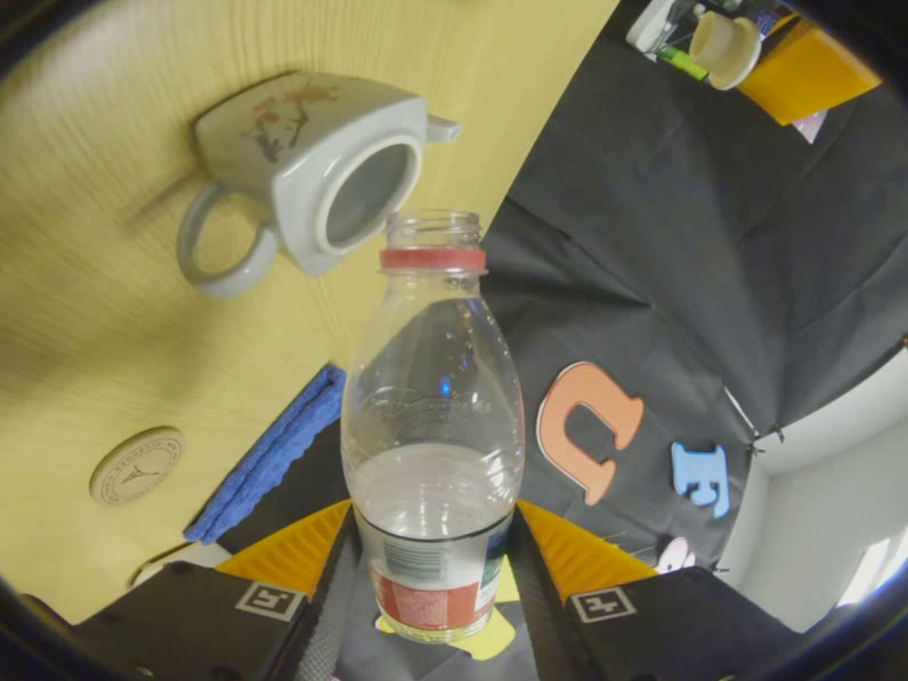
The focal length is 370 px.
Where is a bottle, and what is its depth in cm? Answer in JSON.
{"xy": [430, 397], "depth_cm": 9.3}
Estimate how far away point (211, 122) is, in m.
0.073
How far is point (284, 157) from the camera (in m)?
0.068
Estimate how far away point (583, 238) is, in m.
1.015
